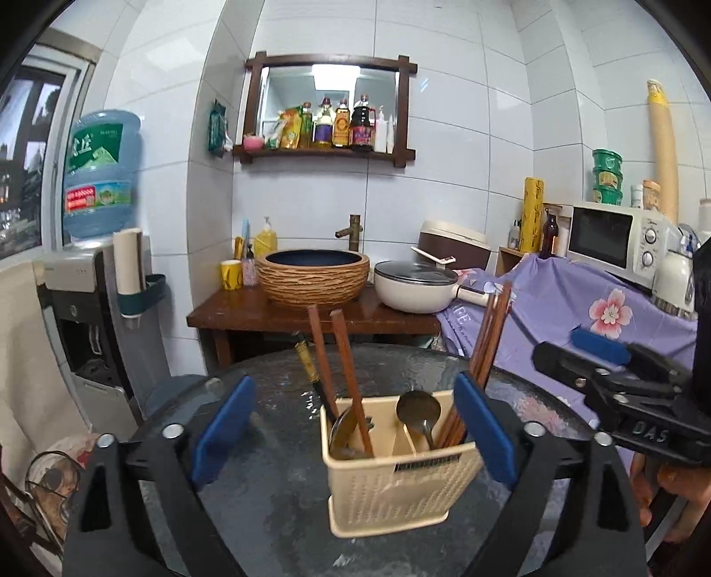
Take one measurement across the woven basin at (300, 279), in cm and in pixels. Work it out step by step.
True span ≈ 34.0 cm
Opposite edges: (259, 278), (366, 278)
Apparent span = 366 - 259 = 107 px
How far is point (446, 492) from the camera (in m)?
0.197
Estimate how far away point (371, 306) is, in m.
0.905
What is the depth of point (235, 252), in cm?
107.5
